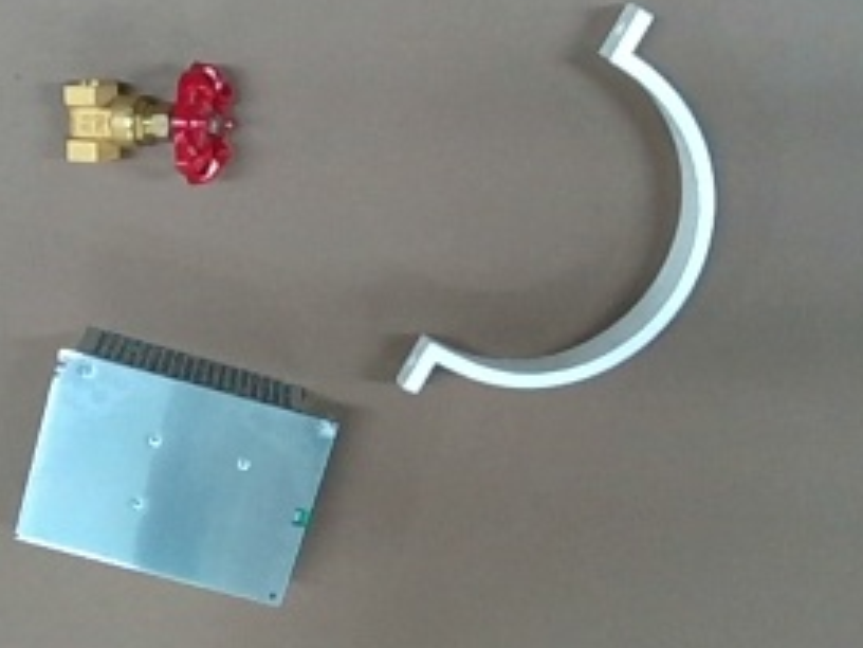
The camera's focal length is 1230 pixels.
Suppose an object were set at the exact midpoint of the white curved clamp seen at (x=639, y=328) and the red-handled brass valve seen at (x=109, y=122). Would it show up right of the white curved clamp in the image?
=> no
Packing a shelf left to right in the order shown in the photo, does the red-handled brass valve go in after or before the white curved clamp?
=> before
